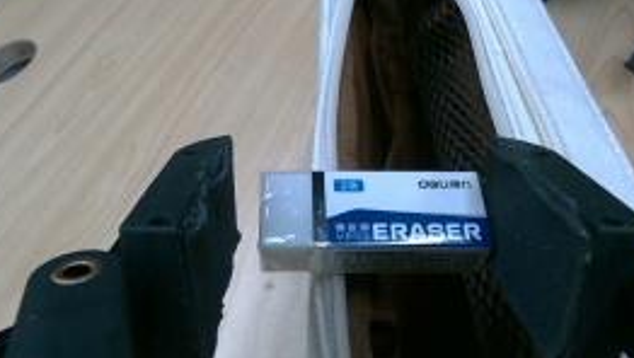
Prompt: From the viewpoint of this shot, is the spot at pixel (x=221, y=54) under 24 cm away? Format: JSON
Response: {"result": false}

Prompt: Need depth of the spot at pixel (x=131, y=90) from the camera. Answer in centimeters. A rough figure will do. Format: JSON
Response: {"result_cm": 33}

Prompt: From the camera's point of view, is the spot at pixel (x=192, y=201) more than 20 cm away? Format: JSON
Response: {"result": false}

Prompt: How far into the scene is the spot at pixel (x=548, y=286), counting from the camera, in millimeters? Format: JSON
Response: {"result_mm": 83}

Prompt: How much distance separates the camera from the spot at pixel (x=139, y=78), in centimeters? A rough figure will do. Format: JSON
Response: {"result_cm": 34}

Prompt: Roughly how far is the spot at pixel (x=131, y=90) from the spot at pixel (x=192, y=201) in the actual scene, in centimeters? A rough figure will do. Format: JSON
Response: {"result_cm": 27}

